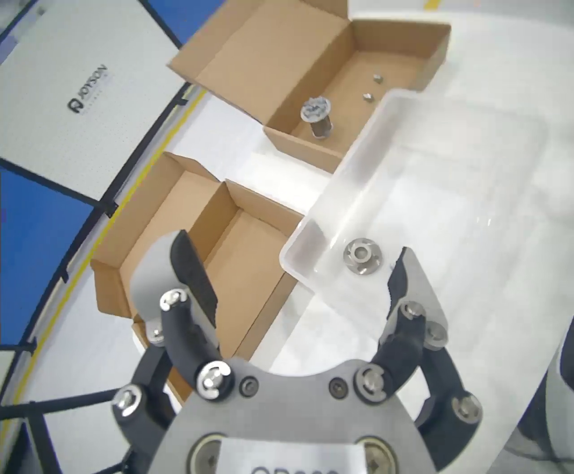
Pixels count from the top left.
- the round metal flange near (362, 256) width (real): 5.5 centimetres.
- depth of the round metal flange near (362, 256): 31.3 centimetres.
